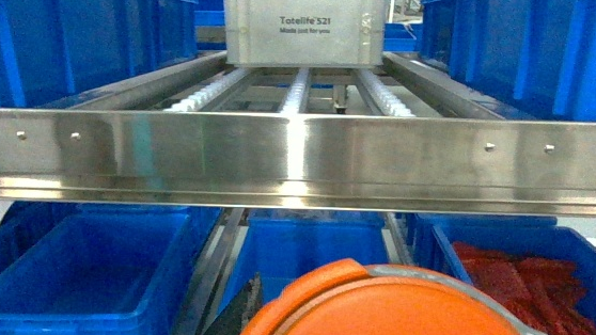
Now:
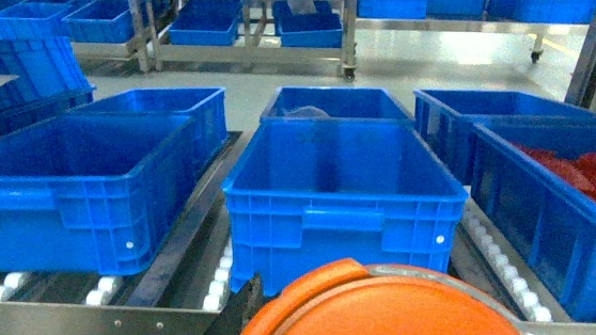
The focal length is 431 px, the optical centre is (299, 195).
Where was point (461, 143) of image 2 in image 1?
[424, 240]
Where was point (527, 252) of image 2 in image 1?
out of view
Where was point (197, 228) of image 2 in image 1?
[193, 332]
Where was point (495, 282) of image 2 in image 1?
out of view
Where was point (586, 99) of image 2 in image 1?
hidden
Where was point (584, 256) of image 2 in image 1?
out of view
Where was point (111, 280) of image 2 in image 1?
out of view
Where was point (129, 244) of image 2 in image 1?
out of view
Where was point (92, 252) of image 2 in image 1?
out of view
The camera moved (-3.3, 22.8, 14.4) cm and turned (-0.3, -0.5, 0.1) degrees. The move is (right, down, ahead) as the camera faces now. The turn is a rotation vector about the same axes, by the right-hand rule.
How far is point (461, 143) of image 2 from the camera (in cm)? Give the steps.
Match in image 1: (424, 240)
Lens distortion: small
Corrected for the turn = (424, 240) rotated by (0.3, 0.5, -0.1) degrees = (428, 238)
Shift in y = 238 - 143 = 95 px
Pixels from centre = 238 - 195 = 43 px
Depth = (focal length * move down - pixels from centre * move ahead) / shift = (431 * 22.8 - 43 * 14.4) / 95 = (9826.8 - 619.2) / 95 = 9207.6 / 95 = 96.9 cm
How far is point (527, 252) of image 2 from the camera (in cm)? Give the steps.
Match in image 1: out of view, so can't triangulate
Estimated depth ~ 71.0 cm
